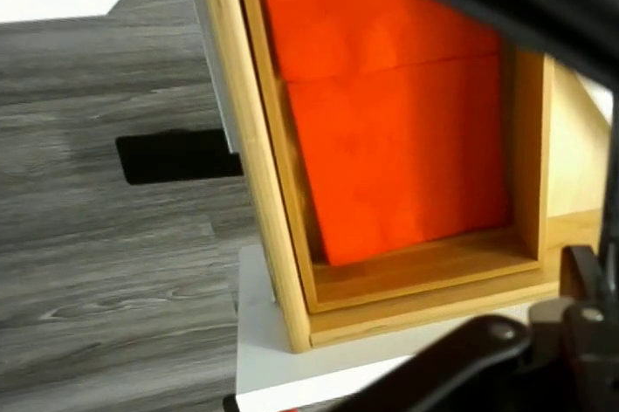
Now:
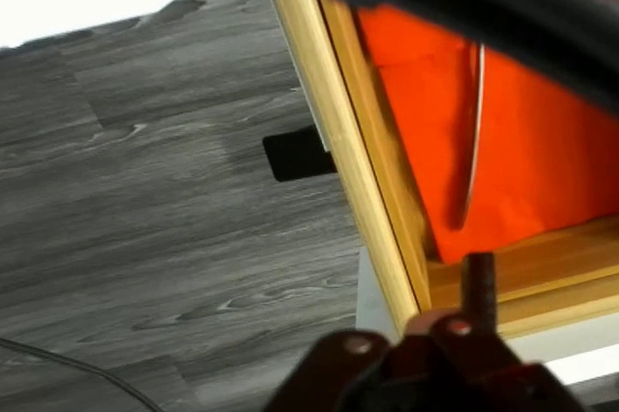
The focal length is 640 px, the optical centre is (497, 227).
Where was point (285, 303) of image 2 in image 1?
[122, 314]
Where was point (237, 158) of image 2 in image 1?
[82, 156]
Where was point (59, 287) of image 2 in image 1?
out of view
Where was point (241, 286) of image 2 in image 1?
[70, 294]
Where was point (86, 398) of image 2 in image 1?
out of view
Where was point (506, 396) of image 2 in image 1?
on the gripper
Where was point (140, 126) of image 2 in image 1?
out of view
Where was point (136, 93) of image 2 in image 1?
out of view
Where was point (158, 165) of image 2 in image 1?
out of view
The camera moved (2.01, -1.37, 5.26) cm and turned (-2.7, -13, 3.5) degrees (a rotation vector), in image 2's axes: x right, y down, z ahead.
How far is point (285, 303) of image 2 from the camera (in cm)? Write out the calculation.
Same point in image 1: (122, 314)
Lens distortion: small
Without the rotation = (122, 314) rotated by (2.7, 13, -3.5) degrees = (303, 293)
Disparity in x = 303 - 285 = 18 px
Pixels from centre = 303 - 497 = -194 px
Depth = (focal length * move right - pixels from centre * move ahead) / disparity = (640 * 2.01 - (-194) * 5.26) / 18 = (1286.4 - (-1020.44)) / 18 = 2306.84 / 18 = 128.2 cm
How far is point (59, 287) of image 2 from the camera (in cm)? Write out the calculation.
Same point in image 1: out of view, so can't triangulate
Depth by eye ~ 119.4 cm
